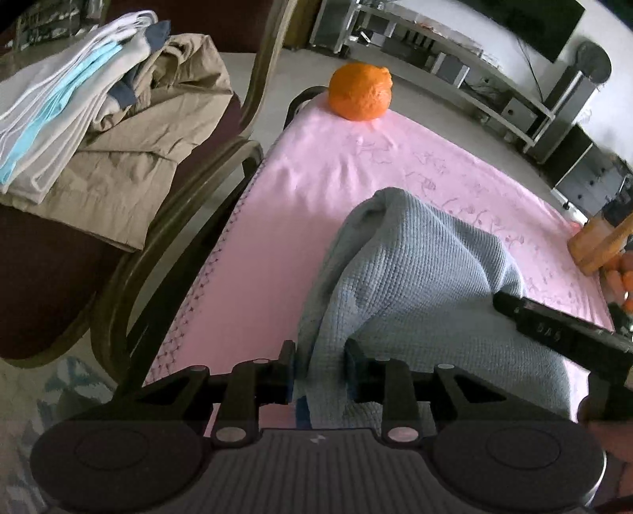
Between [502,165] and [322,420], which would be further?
[502,165]

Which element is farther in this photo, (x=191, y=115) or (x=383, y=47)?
(x=383, y=47)

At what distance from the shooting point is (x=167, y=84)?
0.710 feet

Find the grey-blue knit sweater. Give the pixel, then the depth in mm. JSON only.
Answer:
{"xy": [419, 285], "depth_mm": 163}

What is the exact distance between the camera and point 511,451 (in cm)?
4.6

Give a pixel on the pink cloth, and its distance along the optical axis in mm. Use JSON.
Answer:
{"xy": [316, 189], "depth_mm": 293}

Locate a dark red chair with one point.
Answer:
[47,260]

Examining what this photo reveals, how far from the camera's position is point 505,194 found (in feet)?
1.443

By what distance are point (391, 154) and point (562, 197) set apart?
2263mm

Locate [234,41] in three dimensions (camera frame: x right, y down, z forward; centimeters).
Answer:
(-10.9, -30.2, 27.3)

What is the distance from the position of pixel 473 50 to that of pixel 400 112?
909 mm

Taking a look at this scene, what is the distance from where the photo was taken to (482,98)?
1.674m

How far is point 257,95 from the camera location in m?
0.316

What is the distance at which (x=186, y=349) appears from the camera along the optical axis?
0.592 feet

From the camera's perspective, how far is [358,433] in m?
0.060

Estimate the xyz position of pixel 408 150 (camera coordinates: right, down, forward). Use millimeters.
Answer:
(133, -194, 401)

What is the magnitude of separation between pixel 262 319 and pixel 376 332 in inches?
3.52

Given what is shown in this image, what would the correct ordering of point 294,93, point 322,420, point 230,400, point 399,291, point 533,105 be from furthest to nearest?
point 533,105 > point 294,93 > point 399,291 > point 322,420 > point 230,400

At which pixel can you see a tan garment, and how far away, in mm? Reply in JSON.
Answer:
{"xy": [131, 157], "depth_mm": 177}

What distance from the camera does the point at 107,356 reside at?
0.172 metres

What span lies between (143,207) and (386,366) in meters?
0.185
